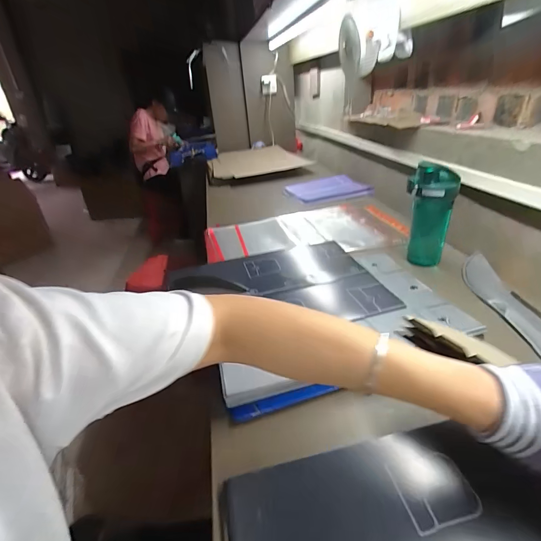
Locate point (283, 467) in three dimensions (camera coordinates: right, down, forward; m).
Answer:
(0.014, 0.211, 0.346)

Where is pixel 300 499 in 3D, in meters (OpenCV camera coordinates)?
(0.029, 0.225, 0.317)

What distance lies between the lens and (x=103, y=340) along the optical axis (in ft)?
0.743

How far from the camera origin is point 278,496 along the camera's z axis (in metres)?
0.321

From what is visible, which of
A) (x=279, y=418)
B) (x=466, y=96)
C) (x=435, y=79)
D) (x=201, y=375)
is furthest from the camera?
(x=435, y=79)

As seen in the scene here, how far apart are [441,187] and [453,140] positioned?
0.352m

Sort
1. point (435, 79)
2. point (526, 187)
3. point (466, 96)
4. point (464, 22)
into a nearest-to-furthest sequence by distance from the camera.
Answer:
1. point (526, 187)
2. point (464, 22)
3. point (466, 96)
4. point (435, 79)

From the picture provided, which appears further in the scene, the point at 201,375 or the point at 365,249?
the point at 365,249

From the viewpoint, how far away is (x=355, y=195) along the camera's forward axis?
125.3 centimetres

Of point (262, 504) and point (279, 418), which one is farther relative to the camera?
point (279, 418)

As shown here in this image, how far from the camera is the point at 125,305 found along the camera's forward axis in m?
0.259

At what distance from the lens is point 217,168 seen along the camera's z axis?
1947 millimetres

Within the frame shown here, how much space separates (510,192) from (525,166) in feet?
0.180

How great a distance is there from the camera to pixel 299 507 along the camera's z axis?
0.312m

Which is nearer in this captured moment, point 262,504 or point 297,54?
point 262,504

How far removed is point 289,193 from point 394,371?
3.992 ft

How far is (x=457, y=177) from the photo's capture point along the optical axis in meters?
0.651

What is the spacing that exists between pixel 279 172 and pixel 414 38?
2.632ft

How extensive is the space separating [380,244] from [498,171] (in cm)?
30.0

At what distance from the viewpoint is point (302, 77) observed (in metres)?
1.967

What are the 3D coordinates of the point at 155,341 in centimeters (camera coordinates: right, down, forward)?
(-9.0, 5.5, 25.1)

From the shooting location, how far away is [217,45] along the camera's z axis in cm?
208.7

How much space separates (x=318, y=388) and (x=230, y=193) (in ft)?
4.308
